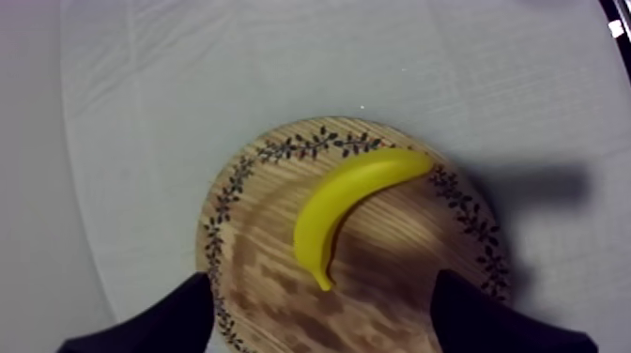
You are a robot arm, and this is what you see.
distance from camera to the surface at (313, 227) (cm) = 31
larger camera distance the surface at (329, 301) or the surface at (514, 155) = surface at (329, 301)
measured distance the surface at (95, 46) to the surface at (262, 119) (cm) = 33
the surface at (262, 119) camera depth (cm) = 35
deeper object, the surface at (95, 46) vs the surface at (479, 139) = surface at (95, 46)
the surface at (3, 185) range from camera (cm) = 39
